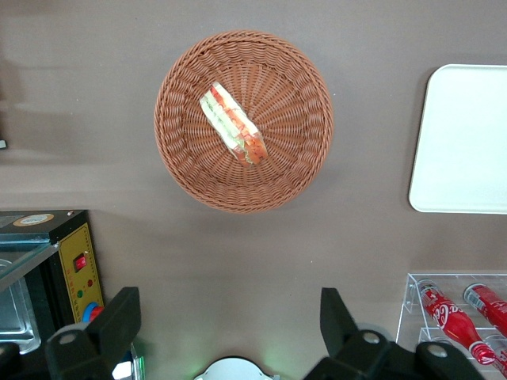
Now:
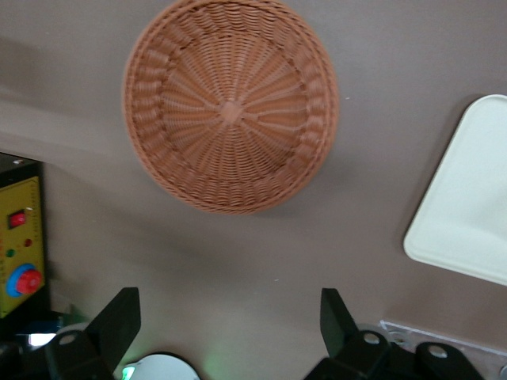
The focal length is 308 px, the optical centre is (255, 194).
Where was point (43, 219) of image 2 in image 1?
[96, 261]
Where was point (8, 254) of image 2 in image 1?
[78, 295]
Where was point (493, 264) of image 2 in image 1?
[485, 200]
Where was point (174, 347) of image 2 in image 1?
[235, 349]
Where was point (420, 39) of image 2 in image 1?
[379, 37]
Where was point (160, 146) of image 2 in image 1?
[191, 169]
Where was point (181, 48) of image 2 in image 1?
[192, 86]
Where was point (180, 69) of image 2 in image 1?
[194, 103]
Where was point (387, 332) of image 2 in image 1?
[416, 283]
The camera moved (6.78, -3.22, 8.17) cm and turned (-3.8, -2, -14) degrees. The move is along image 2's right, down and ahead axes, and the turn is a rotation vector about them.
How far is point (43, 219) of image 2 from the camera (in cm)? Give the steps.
Same point in image 1: (96, 261)
Lens distortion: small
Corrected for the turn = (96, 261) rotated by (3.8, 2, 14) degrees = (102, 201)
Disparity in x = 102 - 43 = 59 px
Pixels from centre = 102 - 255 = -153 px
Depth = (focal length · move right - pixels from centre · move ahead) / disparity = (308 · 6.78 - (-153) · 8.17) / 59 = (2088.24 - (-1250.01)) / 59 = 3338.25 / 59 = 56.6 cm
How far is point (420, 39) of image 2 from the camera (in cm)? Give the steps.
Same point in image 1: (379, 37)
Lens distortion: small
Corrected for the turn = (379, 37) rotated by (3.8, 2, 14) degrees = (435, 46)
Disparity in x = 435 - 420 = 15 px
Pixels from centre = 435 - 255 = 180 px
Depth = (focal length · move right - pixels from centre · move ahead) / disparity = (308 · 6.78 - 180 · 8.17) / 15 = (2088.24 - 1470.6) / 15 = 617.64 / 15 = 41.2 cm
